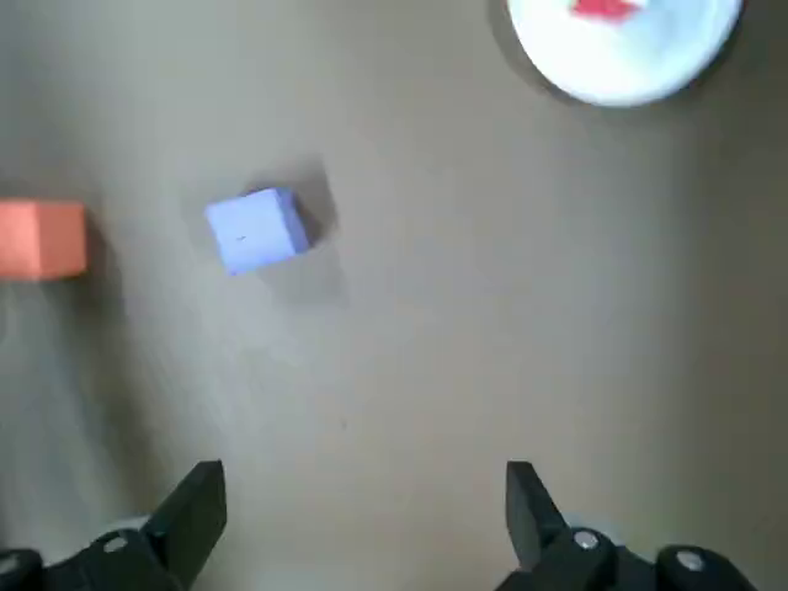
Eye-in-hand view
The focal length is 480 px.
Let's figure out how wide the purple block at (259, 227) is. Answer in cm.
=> 7.2 centimetres
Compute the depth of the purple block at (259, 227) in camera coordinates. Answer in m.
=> 0.380 metres
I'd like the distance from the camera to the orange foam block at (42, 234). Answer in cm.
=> 40.1 centimetres
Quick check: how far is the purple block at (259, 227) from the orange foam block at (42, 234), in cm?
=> 19.2 centimetres
